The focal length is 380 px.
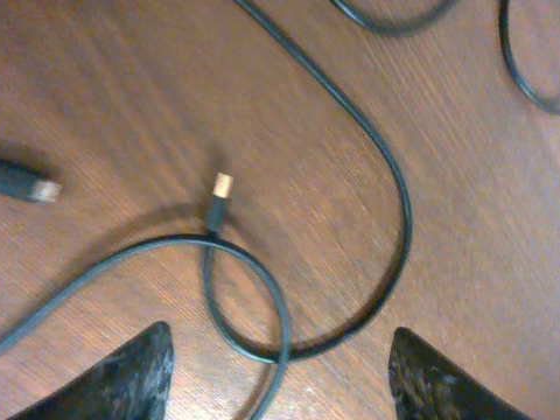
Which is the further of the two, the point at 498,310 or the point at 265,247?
the point at 498,310

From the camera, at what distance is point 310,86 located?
9.35 inches

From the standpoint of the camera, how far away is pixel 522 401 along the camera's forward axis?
0.322m

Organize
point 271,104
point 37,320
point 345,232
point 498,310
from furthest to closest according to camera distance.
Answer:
point 498,310
point 345,232
point 271,104
point 37,320

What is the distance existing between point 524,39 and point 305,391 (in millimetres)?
327

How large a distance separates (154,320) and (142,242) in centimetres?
4.4

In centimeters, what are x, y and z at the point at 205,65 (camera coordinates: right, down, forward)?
(-4.1, -8.1, 21.3)

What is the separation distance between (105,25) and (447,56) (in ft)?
0.756

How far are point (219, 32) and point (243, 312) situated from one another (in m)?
0.163

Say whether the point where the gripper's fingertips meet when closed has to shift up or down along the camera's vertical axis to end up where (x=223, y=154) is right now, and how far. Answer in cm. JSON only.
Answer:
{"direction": "up", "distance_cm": 6.6}

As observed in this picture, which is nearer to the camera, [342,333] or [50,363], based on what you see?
[50,363]

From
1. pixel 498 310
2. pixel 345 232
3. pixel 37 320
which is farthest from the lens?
pixel 498 310

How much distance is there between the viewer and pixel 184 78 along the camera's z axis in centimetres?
21.0

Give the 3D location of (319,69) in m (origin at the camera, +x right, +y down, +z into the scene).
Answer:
(0.025, -0.088, 0.238)

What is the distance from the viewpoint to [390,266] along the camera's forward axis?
26.5 centimetres

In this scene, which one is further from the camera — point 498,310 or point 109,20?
point 498,310

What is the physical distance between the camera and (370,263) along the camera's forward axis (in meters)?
0.258

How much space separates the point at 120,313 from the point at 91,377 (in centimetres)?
14.8

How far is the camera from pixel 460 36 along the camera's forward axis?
0.925ft

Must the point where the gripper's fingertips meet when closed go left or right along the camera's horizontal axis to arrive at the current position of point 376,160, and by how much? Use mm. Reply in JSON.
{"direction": "right", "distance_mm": 64}

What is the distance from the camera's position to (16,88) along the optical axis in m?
0.181

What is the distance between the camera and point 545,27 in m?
0.317

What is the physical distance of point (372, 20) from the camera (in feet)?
0.829

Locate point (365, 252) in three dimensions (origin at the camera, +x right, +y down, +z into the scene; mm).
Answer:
(58, 29, 256)

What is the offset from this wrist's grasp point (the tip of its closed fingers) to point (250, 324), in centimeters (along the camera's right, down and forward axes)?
(-1.9, 3.5, 13.3)

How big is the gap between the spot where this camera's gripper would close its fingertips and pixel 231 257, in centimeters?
13.1

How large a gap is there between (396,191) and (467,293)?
10.6cm
